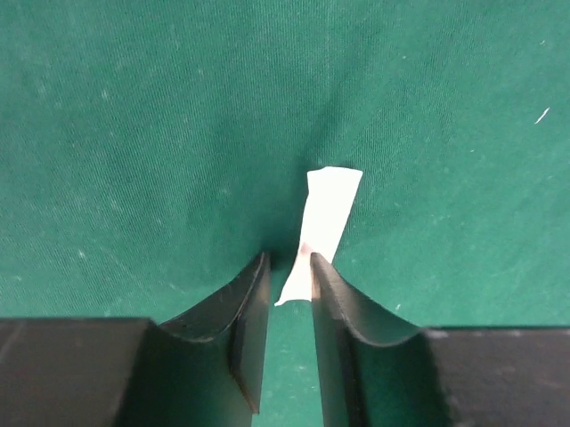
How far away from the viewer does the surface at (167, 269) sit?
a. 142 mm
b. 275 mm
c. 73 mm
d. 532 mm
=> a. 142 mm
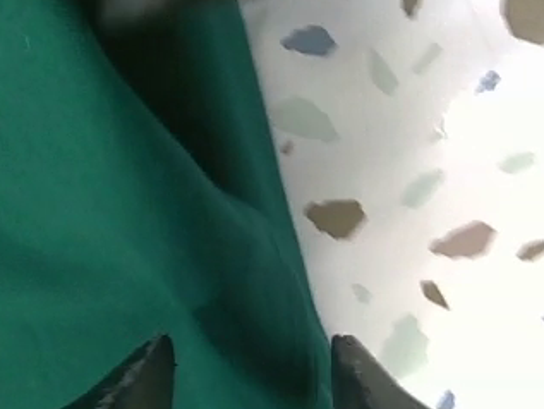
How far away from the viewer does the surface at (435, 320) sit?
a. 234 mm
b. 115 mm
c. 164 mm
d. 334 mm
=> a. 234 mm
